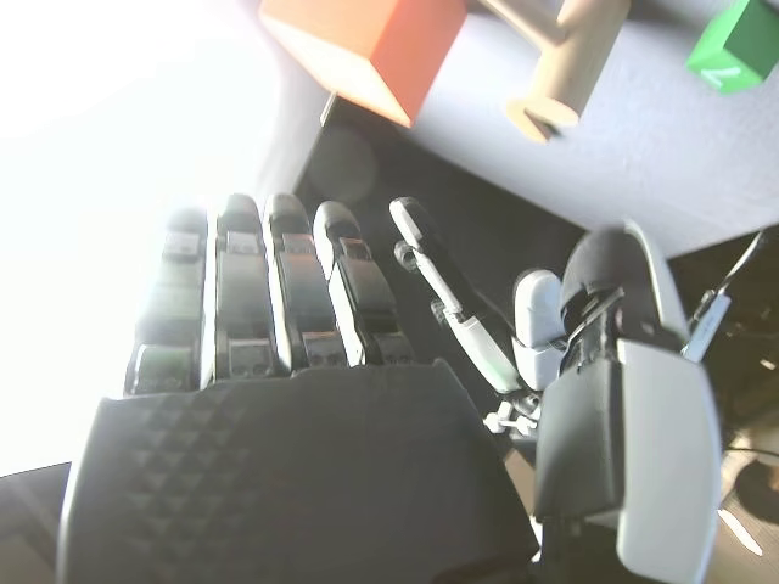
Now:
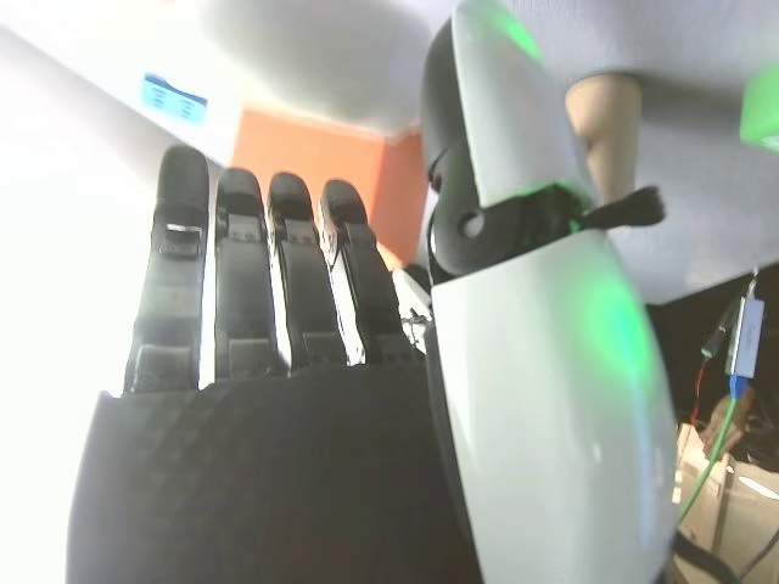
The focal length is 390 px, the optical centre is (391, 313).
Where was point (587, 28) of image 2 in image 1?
out of view
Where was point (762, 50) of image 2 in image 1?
out of view
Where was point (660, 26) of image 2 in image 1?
out of view
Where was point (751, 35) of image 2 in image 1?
out of view
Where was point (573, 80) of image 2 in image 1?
out of view
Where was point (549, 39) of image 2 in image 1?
out of view
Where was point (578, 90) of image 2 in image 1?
out of view
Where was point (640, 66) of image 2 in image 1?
out of view
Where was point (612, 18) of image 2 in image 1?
out of view
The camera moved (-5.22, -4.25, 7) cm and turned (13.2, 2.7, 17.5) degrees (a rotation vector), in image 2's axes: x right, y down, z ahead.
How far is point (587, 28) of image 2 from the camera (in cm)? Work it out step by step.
Match in image 1: out of view, so can't triangulate
Depth by eye: about 16.7 cm
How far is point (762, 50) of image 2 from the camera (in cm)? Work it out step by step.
Match in image 1: out of view, so can't triangulate
Depth by eye: about 15.7 cm
